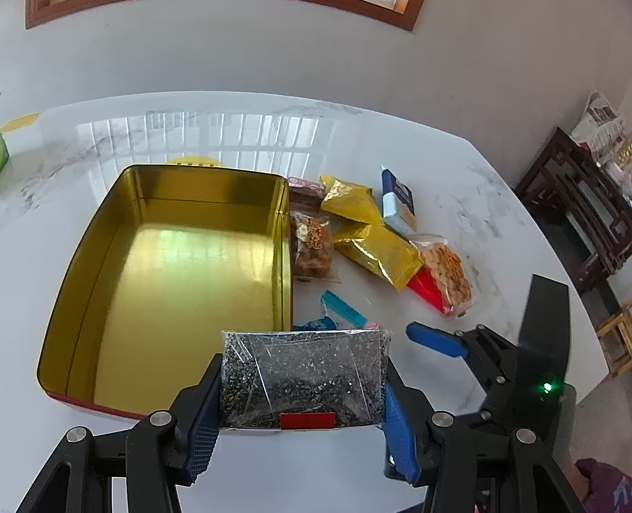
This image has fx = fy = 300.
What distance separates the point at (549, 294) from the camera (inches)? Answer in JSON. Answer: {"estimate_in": 5.0}
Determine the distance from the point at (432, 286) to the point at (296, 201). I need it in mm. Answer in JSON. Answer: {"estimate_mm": 174}
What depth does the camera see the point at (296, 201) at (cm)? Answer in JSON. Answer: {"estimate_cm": 32.9}
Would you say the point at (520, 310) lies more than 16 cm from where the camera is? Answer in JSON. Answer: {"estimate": true}
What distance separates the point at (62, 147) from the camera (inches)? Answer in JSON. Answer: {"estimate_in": 13.0}
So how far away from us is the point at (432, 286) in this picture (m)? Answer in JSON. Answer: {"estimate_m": 0.302}
